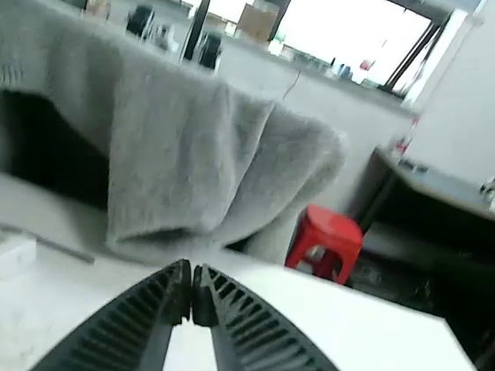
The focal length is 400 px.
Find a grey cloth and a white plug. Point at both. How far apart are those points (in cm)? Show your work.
Grey cloth: pixel (216, 166), depth ≈ 43.3 cm
White plug: pixel (14, 255), depth ≈ 41.1 cm
Gap in the image plane ≈ 22.6 cm
Depth gap = 43.3 - 41.1 = 2.2 cm
Straight-line distance = √(gap in the image plane² + depth gap²) = √(22.6² + 2.2²) = 22.7 cm
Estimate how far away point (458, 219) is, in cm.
211.8
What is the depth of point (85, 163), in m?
0.57
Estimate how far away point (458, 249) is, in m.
2.19
